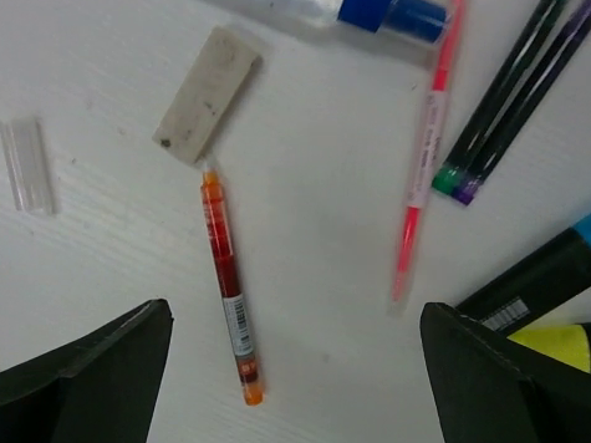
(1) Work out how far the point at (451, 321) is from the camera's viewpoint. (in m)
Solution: About 0.122 m.
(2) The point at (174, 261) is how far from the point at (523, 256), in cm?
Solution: The distance is about 16.0 cm.
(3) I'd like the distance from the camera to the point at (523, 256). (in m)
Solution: It's about 0.221 m away.
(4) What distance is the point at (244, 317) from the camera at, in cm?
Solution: Approximately 23.0 cm.
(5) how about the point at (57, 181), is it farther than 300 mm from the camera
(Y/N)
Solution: N.
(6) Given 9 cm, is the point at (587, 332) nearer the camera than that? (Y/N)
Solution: N.
